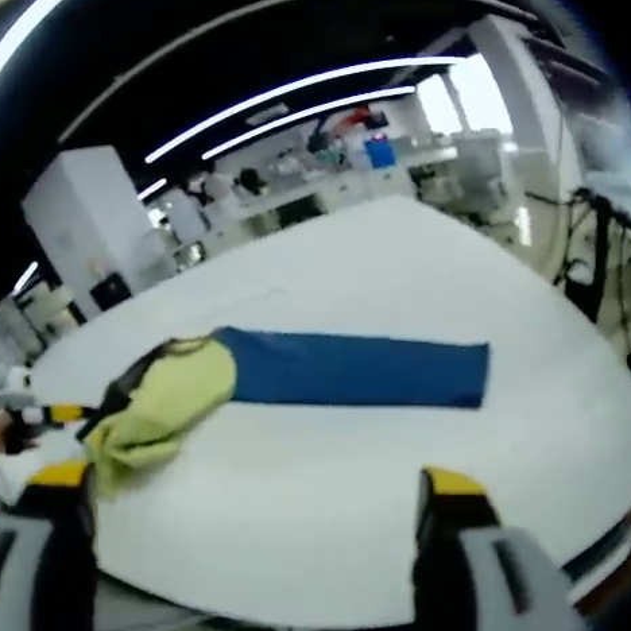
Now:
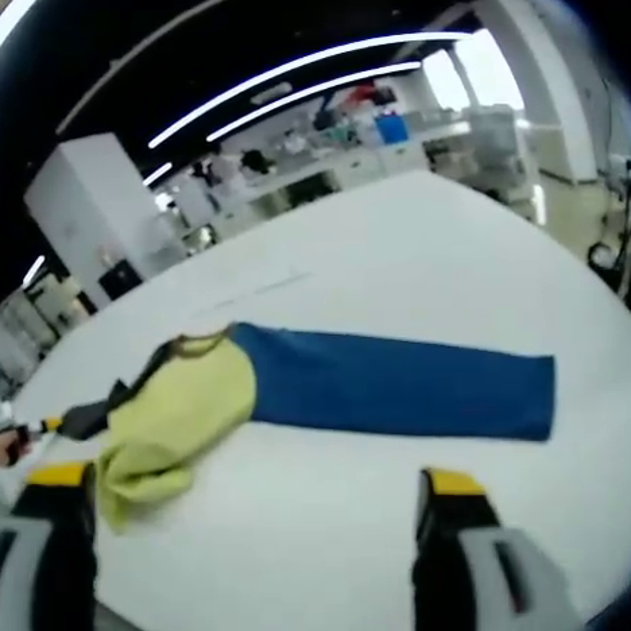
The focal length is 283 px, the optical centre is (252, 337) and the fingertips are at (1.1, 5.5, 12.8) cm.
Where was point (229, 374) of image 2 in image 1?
[214, 366]
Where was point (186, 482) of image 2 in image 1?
[176, 449]
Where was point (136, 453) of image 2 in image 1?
[132, 427]
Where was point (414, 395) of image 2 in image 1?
[367, 377]
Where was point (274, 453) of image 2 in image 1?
[250, 424]
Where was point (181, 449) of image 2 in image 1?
[171, 424]
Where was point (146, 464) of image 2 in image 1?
[140, 436]
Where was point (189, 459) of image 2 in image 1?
[178, 431]
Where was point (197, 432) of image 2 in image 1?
[185, 410]
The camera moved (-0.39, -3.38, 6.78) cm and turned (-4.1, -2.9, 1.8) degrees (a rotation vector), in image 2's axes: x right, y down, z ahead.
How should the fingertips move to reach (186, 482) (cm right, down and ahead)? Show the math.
Same point in image 1: (176, 449)
Lens distortion: too large to triangulate
Depth ≈ 26.6 cm
Right of the camera ≈ -6.9 cm
Down from the camera ≈ 15.4 cm
Offset = (right, down, depth) - fingertips = (-6.9, 15.4, 26.6) - (1.1, 5.5, 12.8) = (-8.0, 9.9, 13.8) cm
If I closed now, would that point be between the fingertips? no
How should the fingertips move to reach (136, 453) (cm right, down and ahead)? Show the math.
Same point in image 1: (132, 427)
Lens distortion: too large to triangulate
Depth ≈ 27.1 cm
Right of the camera ≈ -12.5 cm
Down from the camera ≈ 12.7 cm
Offset = (right, down, depth) - fingertips = (-12.5, 12.7, 27.1) - (1.1, 5.5, 12.8) = (-13.6, 7.2, 14.3) cm
If I closed now, would that point be between the fingertips? no
